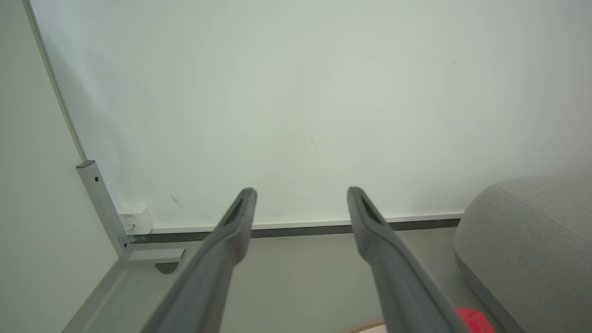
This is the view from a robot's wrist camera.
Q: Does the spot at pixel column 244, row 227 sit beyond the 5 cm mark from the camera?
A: Yes.
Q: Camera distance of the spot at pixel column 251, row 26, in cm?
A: 56.8 cm.
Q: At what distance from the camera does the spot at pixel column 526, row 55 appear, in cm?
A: 62.8 cm.
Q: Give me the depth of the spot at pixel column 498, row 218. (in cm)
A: 50.0 cm.
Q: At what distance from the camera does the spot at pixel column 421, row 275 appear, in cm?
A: 6.1 cm.
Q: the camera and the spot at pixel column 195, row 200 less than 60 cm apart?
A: No.
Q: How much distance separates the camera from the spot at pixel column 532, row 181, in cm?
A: 50.8 cm.
